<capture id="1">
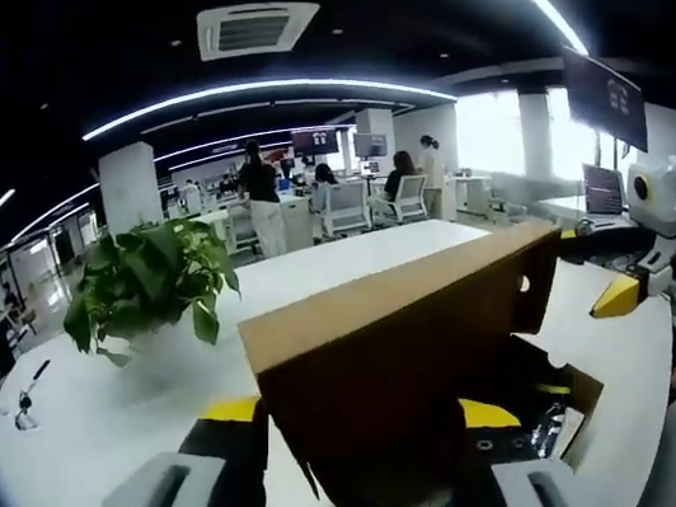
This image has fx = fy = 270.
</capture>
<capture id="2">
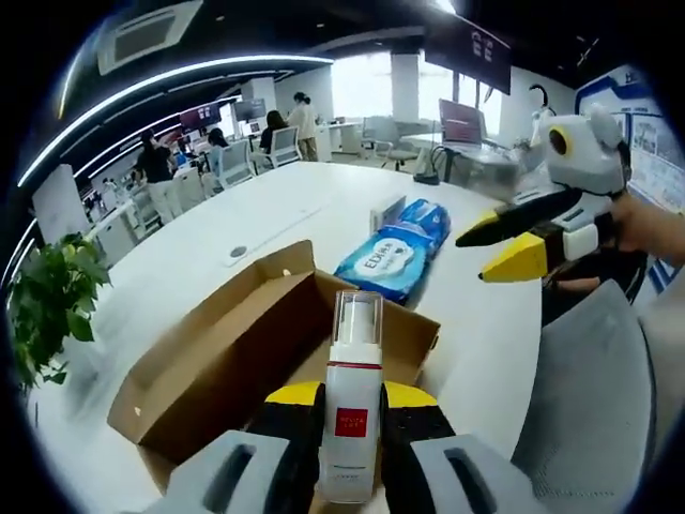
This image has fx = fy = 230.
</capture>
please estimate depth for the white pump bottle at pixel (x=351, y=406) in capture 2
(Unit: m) I'd say 0.09m.
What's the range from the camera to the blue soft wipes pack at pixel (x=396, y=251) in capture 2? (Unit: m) About 0.36m.
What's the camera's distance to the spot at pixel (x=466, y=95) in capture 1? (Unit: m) Approximately 4.24m.
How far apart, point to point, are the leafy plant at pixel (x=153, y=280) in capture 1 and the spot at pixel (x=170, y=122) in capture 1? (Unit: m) My estimate is 5.21m.
